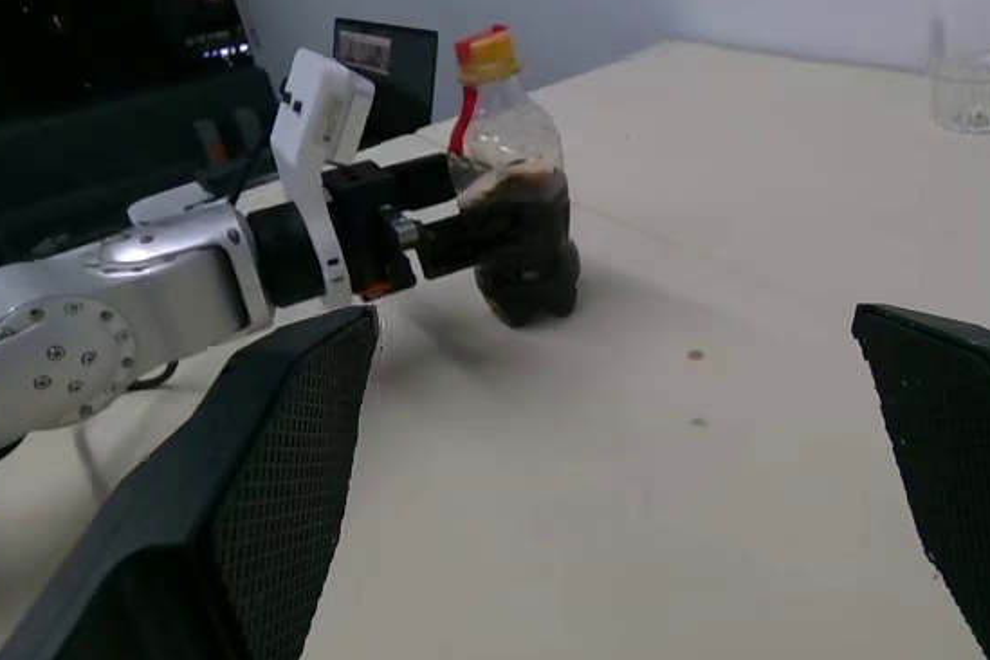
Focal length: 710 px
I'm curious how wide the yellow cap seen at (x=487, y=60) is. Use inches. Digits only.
1.1
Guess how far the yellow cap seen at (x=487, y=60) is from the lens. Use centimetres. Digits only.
34.6
